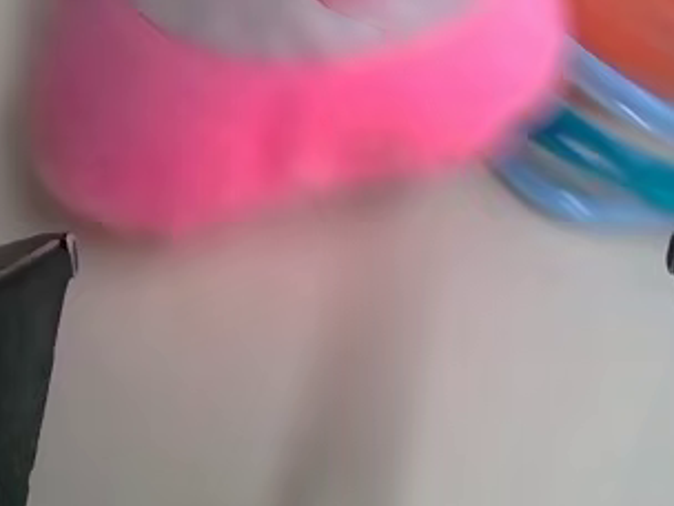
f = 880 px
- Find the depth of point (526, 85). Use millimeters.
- Around 143mm
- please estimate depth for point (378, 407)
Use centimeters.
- Around 17.6cm
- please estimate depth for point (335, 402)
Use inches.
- Around 6.8in
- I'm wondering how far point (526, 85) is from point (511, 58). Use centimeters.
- Around 0.6cm
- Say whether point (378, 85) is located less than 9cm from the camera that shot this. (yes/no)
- No
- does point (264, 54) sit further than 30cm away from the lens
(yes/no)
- No
